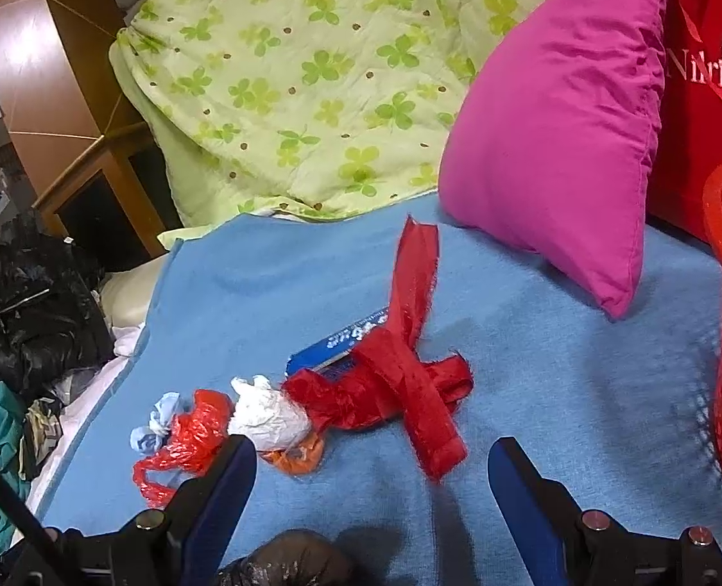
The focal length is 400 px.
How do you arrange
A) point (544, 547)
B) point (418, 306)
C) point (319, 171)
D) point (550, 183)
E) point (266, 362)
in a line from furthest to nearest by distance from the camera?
point (319, 171) > point (266, 362) > point (550, 183) > point (418, 306) > point (544, 547)

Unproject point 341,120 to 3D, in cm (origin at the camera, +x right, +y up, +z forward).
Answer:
(-5.0, 42.4, 90.3)

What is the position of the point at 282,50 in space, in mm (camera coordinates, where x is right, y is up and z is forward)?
(-202, 635, 870)

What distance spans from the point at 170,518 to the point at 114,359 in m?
0.761

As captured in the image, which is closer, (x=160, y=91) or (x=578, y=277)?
(x=578, y=277)

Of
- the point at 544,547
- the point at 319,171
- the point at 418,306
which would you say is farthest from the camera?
the point at 319,171

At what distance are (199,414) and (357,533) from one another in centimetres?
17.9

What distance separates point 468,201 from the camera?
0.442 metres

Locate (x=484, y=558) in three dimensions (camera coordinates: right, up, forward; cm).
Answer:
(6.6, -13.9, 16.7)

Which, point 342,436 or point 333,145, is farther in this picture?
point 333,145

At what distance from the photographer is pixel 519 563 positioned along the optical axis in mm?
157

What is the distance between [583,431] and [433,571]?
0.125m

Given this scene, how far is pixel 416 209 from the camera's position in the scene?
25.55 inches

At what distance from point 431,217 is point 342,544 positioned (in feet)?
1.592

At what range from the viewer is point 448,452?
0.215 metres

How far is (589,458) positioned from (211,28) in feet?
3.934

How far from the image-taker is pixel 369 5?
798 mm

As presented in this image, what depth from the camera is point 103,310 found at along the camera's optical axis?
0.802 meters

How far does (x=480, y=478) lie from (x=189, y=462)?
24.2 cm

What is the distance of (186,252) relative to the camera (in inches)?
29.14

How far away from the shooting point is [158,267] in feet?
2.817

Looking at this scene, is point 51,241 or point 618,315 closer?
point 618,315

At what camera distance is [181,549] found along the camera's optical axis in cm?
6.2
